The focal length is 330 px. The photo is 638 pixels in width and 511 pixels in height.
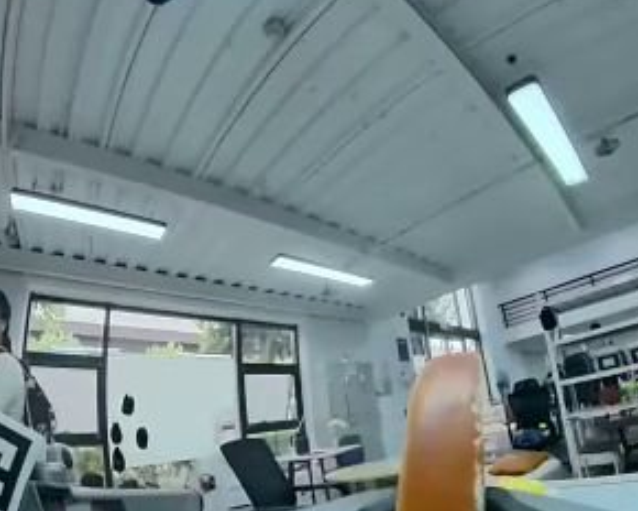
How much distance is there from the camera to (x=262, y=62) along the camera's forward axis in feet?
6.442

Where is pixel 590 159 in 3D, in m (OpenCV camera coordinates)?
(2.309, -1.006, 2.317)

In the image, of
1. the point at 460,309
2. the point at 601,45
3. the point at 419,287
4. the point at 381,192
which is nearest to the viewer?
the point at 601,45

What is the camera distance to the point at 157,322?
4.413m

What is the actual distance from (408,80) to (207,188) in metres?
1.722

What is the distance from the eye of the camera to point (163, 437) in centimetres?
380.0

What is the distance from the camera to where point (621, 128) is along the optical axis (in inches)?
76.64

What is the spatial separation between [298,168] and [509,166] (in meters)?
1.754

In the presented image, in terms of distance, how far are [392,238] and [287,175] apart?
141.5cm

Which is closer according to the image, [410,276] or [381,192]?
[381,192]

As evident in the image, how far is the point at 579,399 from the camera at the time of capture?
2.490 meters

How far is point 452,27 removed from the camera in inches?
65.14

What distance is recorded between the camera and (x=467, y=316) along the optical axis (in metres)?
5.936

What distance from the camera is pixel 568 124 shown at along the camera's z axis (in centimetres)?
205.4

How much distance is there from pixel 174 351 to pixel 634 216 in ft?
18.981

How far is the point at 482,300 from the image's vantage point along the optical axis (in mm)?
5831

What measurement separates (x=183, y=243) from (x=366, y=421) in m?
3.337

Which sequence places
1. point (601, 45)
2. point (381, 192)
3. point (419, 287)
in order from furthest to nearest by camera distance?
point (419, 287) → point (381, 192) → point (601, 45)

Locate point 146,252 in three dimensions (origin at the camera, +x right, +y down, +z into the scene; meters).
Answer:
(-1.898, -0.082, 3.805)

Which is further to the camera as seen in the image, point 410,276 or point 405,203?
point 410,276

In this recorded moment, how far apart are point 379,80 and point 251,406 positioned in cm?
412.8

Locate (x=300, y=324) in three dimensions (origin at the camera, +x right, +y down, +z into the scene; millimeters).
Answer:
(-292, 981, 4880)

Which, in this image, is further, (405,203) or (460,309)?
(460,309)
